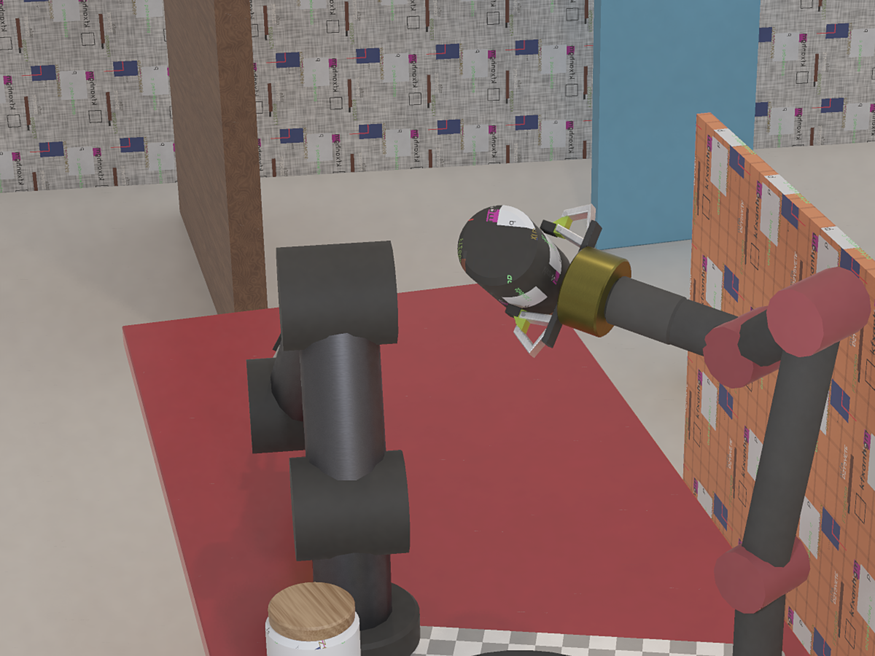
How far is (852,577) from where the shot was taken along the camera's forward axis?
2.473 metres

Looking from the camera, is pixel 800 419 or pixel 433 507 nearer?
pixel 800 419

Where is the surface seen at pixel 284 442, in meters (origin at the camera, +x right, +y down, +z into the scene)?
(-0.155, 0.117, 2.121)

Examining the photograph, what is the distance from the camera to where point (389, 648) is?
78.33 inches

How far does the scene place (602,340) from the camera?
4.059m

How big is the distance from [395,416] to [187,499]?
294 mm

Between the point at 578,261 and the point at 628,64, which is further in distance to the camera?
the point at 628,64

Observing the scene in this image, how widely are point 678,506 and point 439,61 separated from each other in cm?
267.1

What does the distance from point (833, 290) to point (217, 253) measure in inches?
97.59

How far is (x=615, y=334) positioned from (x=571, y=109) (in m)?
0.966

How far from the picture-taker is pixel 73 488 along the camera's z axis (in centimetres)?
357.1

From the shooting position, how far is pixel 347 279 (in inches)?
75.33

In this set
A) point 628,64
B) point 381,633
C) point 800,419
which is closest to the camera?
point 800,419

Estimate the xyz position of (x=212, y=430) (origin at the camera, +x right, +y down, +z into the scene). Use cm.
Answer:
(-26.4, 12.0, 245.0)

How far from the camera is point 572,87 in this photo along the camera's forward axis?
15.975ft

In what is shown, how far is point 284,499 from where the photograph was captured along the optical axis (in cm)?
230.1

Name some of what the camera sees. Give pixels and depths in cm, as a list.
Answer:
- jar (313, 622): 184.7 cm

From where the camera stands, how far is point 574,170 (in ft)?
16.026
